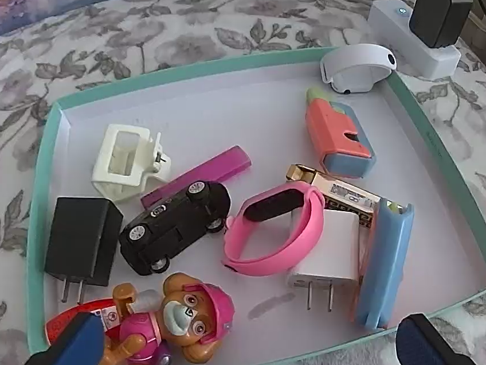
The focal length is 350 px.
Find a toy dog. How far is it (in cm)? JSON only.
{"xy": [194, 315], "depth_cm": 16.9}
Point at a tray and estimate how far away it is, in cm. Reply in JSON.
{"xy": [248, 101], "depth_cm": 28.8}
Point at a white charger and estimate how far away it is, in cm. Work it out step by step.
Position in the image: (331, 264)
Endpoints: (307, 305), (358, 216)
Apparent size = √((358 - 307)² + (305 - 216)²) = 103 px
Actual size ≈ 6.1 cm
Distance = focal length × actual size / apparent size = 350 × 6.1 / 103 = 20.7 cm
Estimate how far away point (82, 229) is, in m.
0.202
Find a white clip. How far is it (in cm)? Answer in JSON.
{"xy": [130, 158], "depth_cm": 23.3}
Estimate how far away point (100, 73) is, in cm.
32.3
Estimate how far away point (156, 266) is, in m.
0.213
